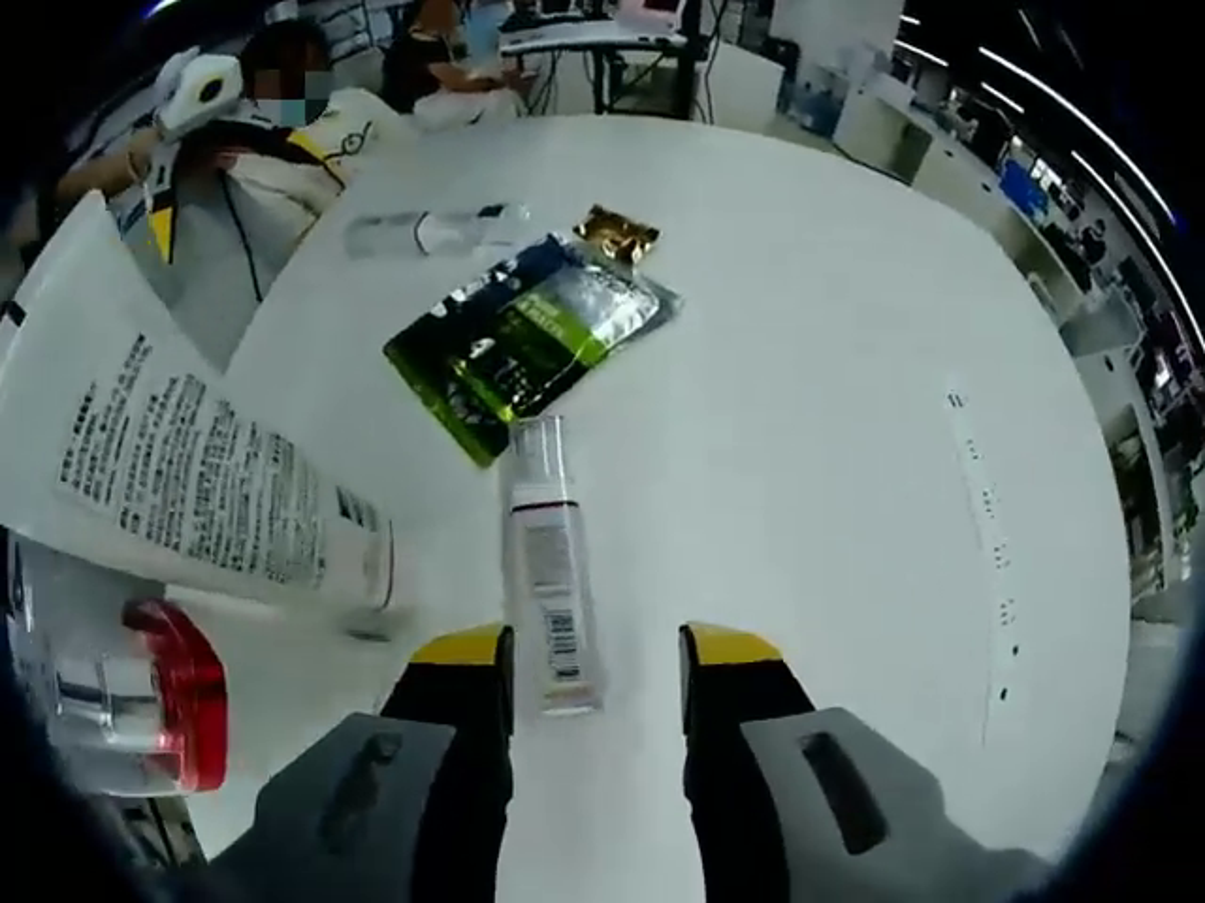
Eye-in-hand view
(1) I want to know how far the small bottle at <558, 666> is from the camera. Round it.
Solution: 13cm
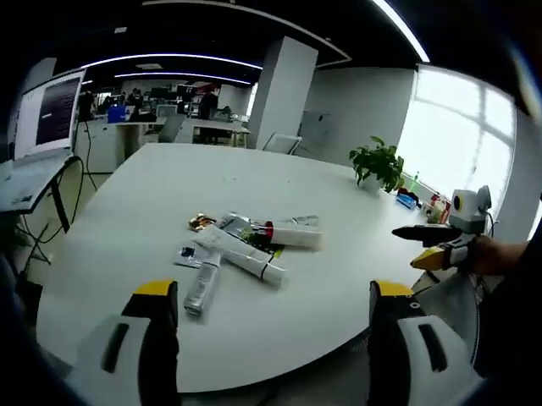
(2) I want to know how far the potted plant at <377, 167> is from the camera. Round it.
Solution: 90cm
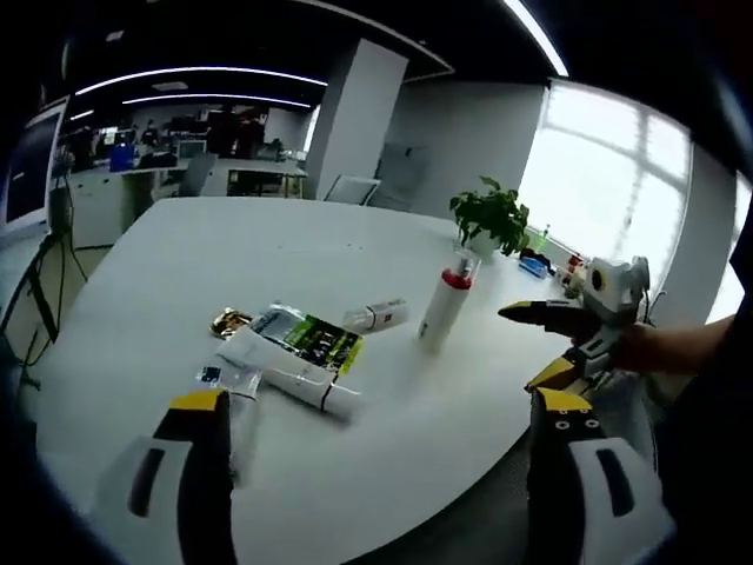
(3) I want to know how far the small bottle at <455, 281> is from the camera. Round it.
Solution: 33cm
